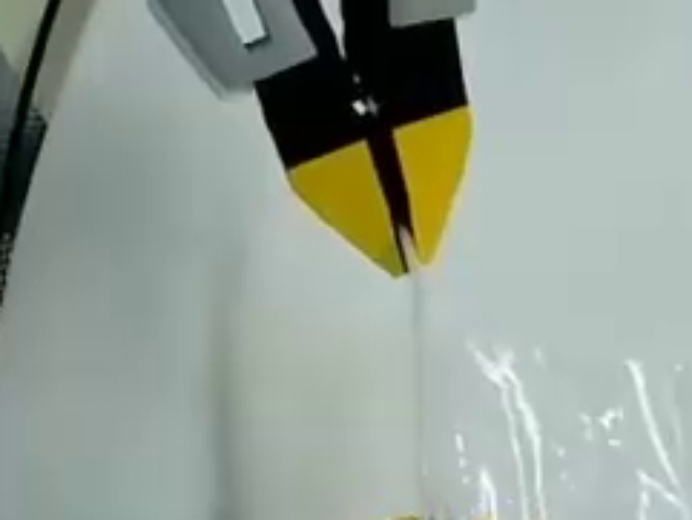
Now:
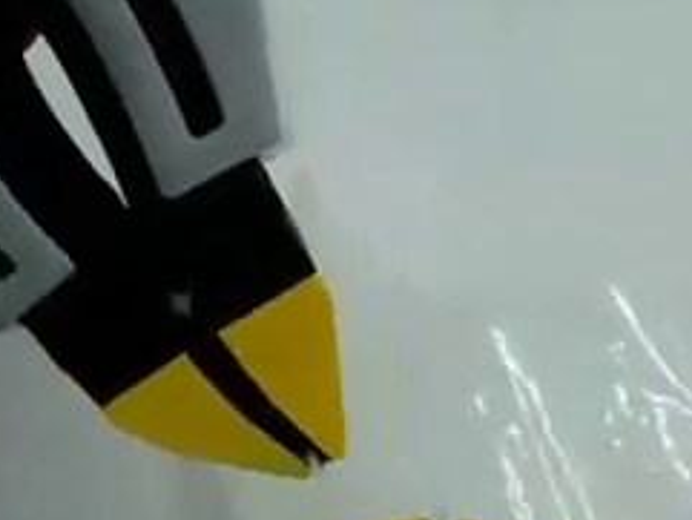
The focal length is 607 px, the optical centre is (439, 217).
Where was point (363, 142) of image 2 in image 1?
hidden
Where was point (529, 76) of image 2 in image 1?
[589, 118]
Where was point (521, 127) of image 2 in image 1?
[571, 169]
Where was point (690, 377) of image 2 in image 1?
[679, 455]
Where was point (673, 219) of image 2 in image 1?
out of view
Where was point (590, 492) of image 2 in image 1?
out of view
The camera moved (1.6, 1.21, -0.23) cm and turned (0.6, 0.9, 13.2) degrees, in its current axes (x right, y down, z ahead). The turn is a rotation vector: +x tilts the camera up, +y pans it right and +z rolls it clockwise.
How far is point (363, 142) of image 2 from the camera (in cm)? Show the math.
Same point in image 1: hidden, so can't triangulate
Depth by eye ≈ 30.6 cm
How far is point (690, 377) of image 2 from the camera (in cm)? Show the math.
Same point in image 1: (679, 455)
Lens distortion: too large to triangulate
Depth by eye ≈ 26.1 cm
